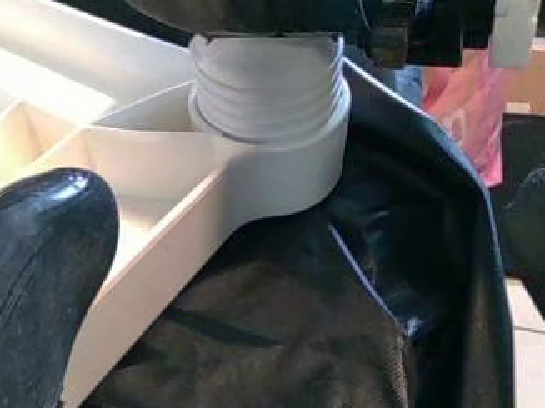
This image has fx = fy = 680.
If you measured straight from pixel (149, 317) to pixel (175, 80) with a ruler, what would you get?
0.083 m
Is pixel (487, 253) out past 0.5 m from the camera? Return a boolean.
False
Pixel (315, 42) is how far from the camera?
0.191 m
